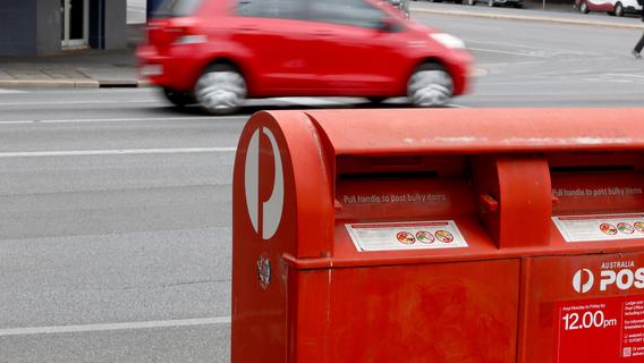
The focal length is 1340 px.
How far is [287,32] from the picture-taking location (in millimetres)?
17234

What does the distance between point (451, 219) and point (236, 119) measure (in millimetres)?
12175

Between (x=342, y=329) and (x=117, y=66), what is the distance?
72.6 feet

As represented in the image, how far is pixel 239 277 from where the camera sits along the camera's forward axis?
189 inches

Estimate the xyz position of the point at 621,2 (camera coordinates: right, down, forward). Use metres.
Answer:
(11.92, -7.10, 53.43)

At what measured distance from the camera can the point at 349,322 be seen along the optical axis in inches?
172

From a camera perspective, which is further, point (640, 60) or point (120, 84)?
point (640, 60)

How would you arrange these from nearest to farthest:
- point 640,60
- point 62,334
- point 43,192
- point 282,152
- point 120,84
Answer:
point 282,152 → point 62,334 → point 43,192 → point 120,84 → point 640,60

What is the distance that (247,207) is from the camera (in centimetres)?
472

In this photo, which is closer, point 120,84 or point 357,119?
point 357,119

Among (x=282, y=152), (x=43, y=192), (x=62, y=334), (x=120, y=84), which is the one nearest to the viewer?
(x=282, y=152)

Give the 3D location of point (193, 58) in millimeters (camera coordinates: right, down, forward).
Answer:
(-1616, -1544, 16872)

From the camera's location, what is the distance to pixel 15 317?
7639mm

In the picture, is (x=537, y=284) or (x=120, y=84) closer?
(x=537, y=284)

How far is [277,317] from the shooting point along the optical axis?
14.6ft

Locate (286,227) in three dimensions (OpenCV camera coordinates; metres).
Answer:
(-0.12, 0.15, 4.35)

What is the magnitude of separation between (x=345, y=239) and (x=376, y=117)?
454mm

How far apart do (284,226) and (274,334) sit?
38 centimetres

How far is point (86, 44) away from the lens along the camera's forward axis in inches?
1186

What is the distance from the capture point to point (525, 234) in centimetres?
464

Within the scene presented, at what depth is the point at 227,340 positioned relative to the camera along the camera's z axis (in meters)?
7.23

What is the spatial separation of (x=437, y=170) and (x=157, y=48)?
1273 centimetres

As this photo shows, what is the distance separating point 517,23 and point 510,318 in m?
42.7
